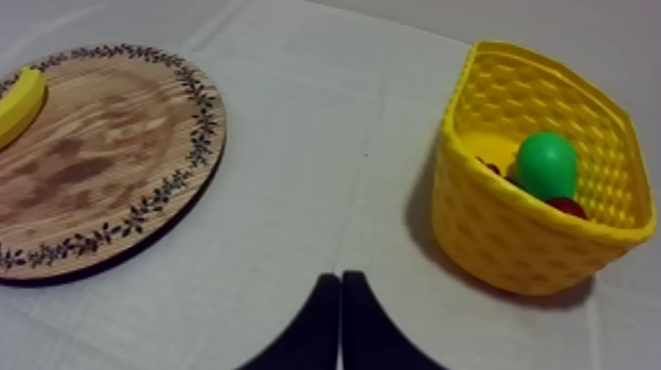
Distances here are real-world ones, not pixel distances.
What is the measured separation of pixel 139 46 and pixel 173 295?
31.1cm

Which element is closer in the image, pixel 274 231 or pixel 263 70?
pixel 274 231

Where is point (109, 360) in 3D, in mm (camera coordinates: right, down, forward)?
(-139, 108, 236)

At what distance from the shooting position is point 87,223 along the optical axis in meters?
0.293

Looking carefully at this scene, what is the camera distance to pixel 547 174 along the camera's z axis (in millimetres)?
360

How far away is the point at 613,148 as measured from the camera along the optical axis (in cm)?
35.8

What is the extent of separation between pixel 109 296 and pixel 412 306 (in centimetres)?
21.0

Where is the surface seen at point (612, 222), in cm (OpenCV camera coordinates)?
(23.3, 3.1, 31.1)

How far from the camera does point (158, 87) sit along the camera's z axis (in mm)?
413

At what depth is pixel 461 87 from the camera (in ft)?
0.996

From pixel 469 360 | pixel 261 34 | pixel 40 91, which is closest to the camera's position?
pixel 469 360

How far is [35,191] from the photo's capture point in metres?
0.308

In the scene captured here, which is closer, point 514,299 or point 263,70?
point 514,299

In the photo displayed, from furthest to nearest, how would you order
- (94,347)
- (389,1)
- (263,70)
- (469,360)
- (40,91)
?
(389,1) → (263,70) → (40,91) → (469,360) → (94,347)

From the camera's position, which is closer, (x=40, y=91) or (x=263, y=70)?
(x=40, y=91)

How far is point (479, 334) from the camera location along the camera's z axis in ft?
0.949

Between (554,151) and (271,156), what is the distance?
0.253 metres

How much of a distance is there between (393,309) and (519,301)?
0.104 meters

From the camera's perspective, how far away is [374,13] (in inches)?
23.89

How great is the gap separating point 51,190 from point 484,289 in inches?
13.95

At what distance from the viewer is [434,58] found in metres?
0.547

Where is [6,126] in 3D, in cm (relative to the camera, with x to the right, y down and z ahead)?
(-30.0, -5.3, 32.6)

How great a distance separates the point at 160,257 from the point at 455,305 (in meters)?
0.213
